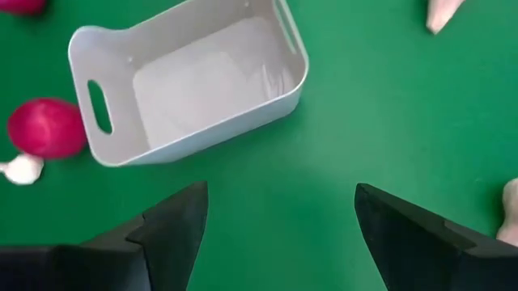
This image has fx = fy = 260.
> right of the claw: the garlic bulb located at [22, 170]?
a. Yes
b. No
b.
> Tell me the along-axis distance from the gripper's tips to the garlic bulb located at [22, 170].
a. 17.7 centimeters
b. 29.1 centimeters
a.
